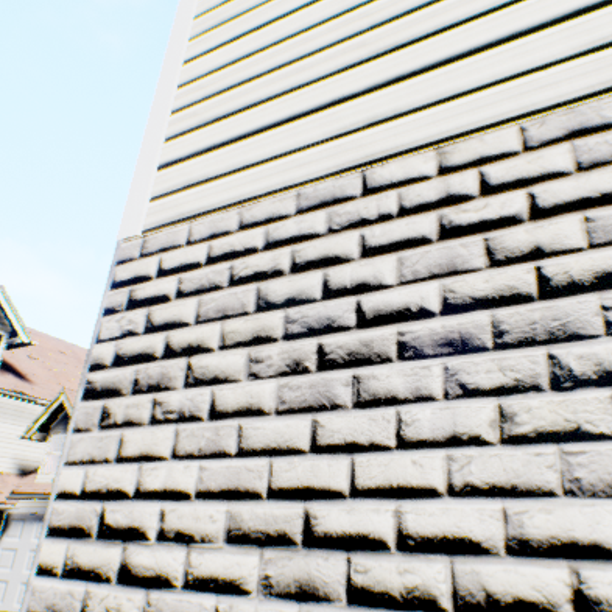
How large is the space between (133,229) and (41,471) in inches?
759

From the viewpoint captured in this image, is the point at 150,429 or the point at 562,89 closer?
the point at 562,89

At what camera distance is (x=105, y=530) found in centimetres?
165

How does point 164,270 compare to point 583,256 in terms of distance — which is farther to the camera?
point 164,270

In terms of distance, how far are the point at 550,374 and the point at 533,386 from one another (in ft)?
0.16

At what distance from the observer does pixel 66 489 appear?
1822mm

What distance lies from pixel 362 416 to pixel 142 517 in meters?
0.79

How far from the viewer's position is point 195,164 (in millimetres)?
2229

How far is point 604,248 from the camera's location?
1.15 metres

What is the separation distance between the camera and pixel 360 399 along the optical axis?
4.41 ft

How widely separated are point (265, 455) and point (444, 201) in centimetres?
91

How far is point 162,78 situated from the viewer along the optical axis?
2.66 m

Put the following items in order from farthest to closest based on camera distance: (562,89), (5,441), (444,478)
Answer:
(5,441)
(562,89)
(444,478)

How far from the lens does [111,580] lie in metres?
1.55

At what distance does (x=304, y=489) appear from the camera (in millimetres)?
1325

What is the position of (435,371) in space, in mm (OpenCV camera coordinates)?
(340, 172, 1259)

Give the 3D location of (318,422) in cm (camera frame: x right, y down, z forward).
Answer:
(4, 33, 139)

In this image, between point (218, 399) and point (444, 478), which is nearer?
point (444, 478)

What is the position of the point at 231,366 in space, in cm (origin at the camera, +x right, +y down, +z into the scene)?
(-23, 20, 165)

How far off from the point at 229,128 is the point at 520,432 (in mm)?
1728

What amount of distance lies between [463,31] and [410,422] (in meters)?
1.36

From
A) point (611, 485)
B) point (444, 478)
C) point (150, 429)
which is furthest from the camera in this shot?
point (150, 429)

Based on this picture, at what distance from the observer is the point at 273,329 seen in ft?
5.30
